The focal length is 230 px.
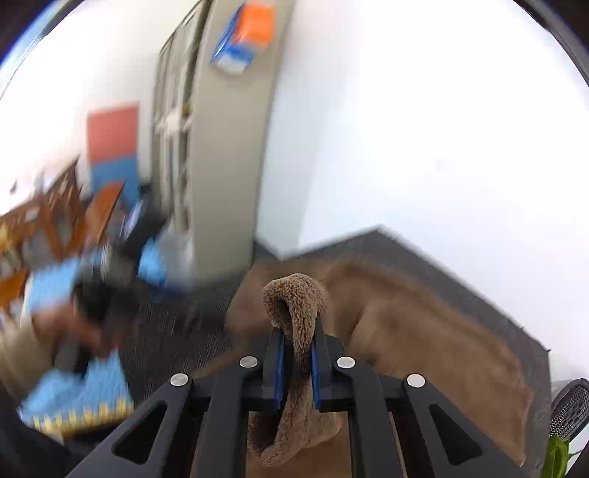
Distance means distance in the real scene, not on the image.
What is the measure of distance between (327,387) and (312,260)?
420 mm

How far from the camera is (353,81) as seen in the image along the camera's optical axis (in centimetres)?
61.4

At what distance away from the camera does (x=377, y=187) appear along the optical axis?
2.308 ft

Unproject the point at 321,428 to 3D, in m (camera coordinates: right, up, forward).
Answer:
(0.016, -0.114, 0.118)

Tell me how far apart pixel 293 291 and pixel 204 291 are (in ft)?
0.933

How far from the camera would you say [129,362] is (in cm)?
21.2

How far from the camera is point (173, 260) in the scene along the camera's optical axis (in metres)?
1.405

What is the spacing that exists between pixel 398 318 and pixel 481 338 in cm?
21.4

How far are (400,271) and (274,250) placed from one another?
0.829 metres

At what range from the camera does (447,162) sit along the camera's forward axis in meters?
0.499

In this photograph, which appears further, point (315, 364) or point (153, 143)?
point (153, 143)

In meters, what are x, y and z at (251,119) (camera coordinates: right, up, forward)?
(-0.224, 0.664, 0.938)

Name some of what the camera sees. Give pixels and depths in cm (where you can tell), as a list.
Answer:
- green plant leaf (556, 452)
- brown garment (295, 306): 10.2 cm

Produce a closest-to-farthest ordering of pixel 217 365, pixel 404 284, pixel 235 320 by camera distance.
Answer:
pixel 217 365, pixel 235 320, pixel 404 284

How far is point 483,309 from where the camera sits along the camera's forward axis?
45.9 centimetres

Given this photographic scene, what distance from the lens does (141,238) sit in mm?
167

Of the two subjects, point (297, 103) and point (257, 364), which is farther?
point (297, 103)

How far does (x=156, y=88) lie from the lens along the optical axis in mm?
1324
